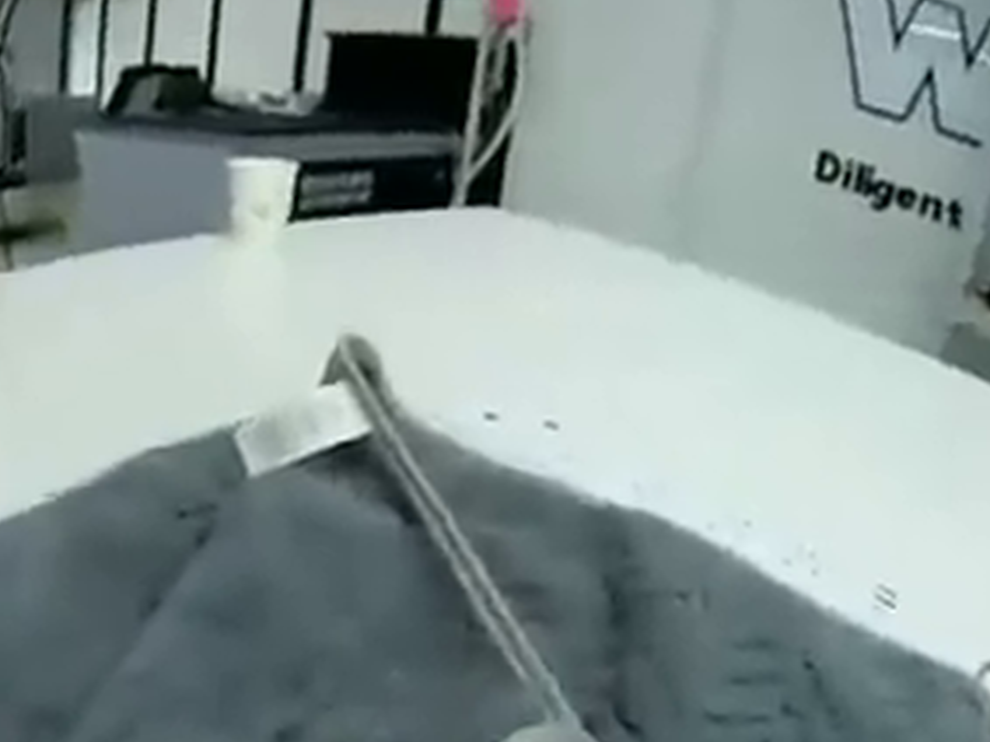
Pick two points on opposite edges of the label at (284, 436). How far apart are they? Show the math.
True size ~ 5.2 cm
Edge pixels: (239, 456), (354, 407)
Apparent size = sqrt((354 - 239)**2 + (456 - 407)**2) = 125 px
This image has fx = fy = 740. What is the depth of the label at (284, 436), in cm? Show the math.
Distance = focal length * true size / apparent size = 740 * 5.2 / 125 = 30.8 cm
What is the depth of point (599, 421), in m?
0.44
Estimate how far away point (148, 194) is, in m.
2.25
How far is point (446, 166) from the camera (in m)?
2.61
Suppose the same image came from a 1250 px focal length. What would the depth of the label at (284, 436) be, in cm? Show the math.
Distance = focal length * true size / apparent size = 1250 * 5.2 / 125 = 52.0 cm
